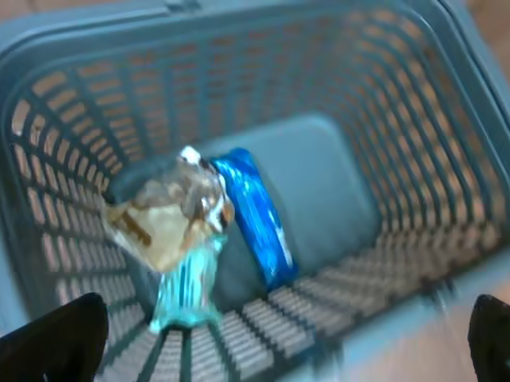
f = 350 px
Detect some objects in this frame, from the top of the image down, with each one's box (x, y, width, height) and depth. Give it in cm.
- crumpled clear plastic bag: [101, 146, 134, 128]; 39.1 cm
- blue snack wrapper: [211, 149, 87, 141]; 46.4 cm
- teal plastic wrapper: [149, 235, 78, 98]; 41.3 cm

